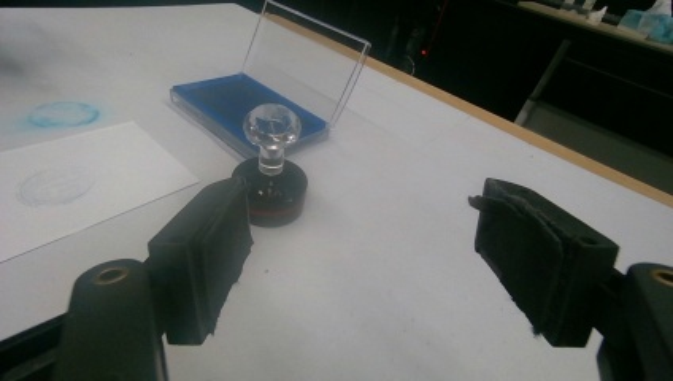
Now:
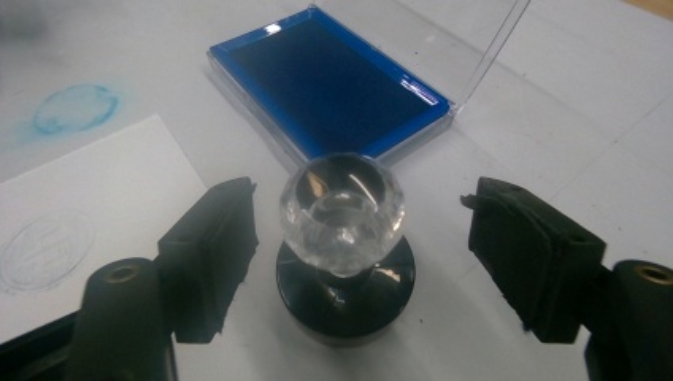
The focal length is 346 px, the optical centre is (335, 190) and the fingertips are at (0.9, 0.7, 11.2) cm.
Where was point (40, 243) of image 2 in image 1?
[51, 182]
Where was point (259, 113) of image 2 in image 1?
[210, 123]
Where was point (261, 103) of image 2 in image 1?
[211, 117]
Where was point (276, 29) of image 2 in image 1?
[218, 82]
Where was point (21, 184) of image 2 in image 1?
[27, 152]
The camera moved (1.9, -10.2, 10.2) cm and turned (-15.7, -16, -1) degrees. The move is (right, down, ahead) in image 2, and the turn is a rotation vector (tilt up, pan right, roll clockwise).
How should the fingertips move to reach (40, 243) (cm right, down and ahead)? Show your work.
Same point in image 1: (51, 182)
Lens distortion: small
Without the rotation = (51, 182) rotated by (15.7, 16, 1) degrees = (179, 89)
Shift in y = 89 - 243 = -154 px
Pixels from centre = 89 - 190 = -101 px
Depth = (focal length * move down - pixels from centre * move ahead) / shift = (346 * (-10.2) - (-101) * 10.2) / (-154) = (-3529.2 - (-1030.2)) / (-154) = -2499 / (-154) = 16.2 cm
Right of the camera ~ -14.0 cm
Down from the camera ~ 2.5 cm
Offset = (right, down, depth) - fingertips = (-14.0, 2.5, 16.2) - (0.9, 0.7, 11.2) = (-14.9, 1.8, 5.0) cm
Is that point where the fingertips would close? no
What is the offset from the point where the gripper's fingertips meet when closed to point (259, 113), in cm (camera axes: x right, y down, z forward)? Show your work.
Same point in image 1: (210, 123)
Lens distortion: small
Without the rotation = (210, 123) rotated by (15.7, 16, 1) degrees = (308, 22)
Shift in y = 22 - 113 = -91 px
Pixels from centre = 22 - 190 = -168 px
Depth = (focal length * move down - pixels from centre * move ahead) / shift = (346 * (-10.2) - (-168) * 10.2) / (-91) = (-3529.2 - (-1713.6)) / (-91) = -1815.6 / (-91) = 20.0 cm
Right of the camera = (x - centre x) * depth / focal length = (259 - 335) * 20.0 / 346 = -4.4 cm
Down from the camera = (y - centre y) * depth / focal length = (113 - 190) * 20.0 / 346 = -4.5 cm
Offset = (right, down, depth) - fingertips = (-4.4, -4.5, 20.0) - (0.9, 0.7, 11.2) = (-5.3, -5.2, 8.8) cm
Is that point where the fingertips would close? no
